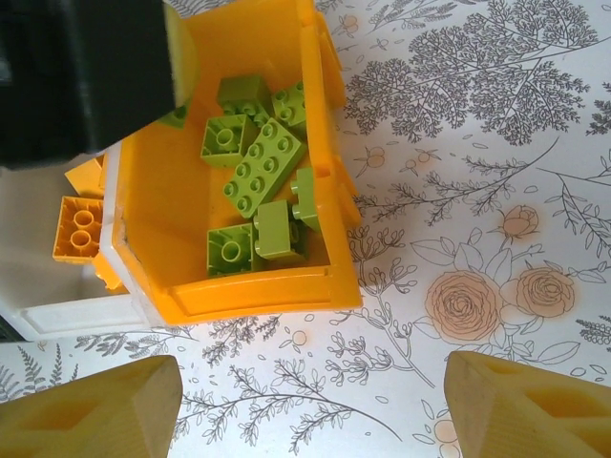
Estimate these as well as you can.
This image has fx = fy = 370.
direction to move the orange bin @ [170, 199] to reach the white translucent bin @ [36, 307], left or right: left
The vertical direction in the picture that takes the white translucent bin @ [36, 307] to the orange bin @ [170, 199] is up.
